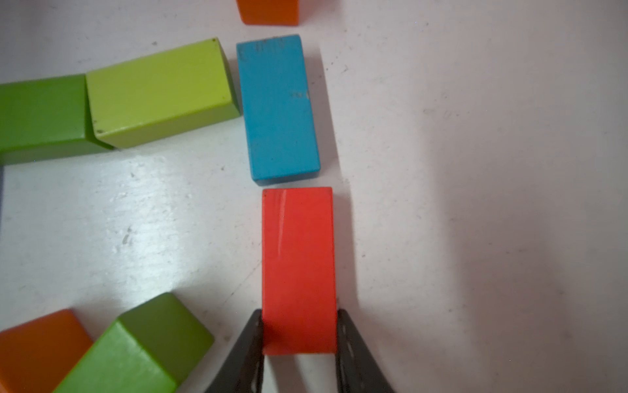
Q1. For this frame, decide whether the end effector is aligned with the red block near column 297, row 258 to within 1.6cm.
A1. Nope

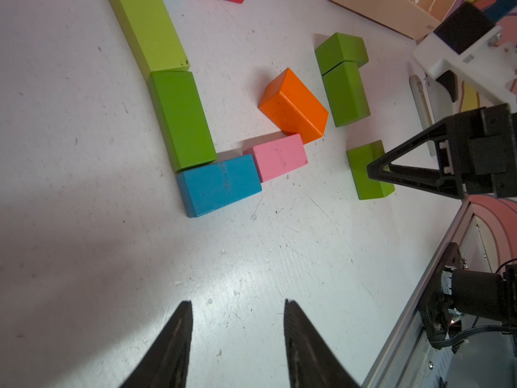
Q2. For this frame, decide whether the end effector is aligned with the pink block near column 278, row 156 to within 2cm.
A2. Nope

